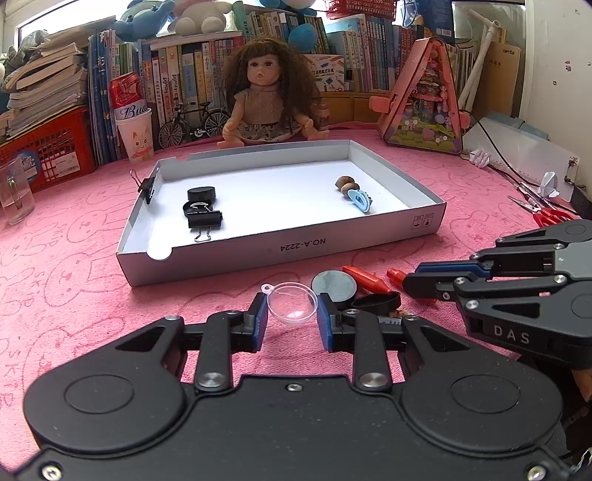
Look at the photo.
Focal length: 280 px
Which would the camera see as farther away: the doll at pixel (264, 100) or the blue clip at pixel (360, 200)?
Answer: doll
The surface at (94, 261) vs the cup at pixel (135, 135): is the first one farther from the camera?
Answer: Nope.
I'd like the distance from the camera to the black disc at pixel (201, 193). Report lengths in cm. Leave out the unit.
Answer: 29.5
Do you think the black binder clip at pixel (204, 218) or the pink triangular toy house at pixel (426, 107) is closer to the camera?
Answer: black binder clip
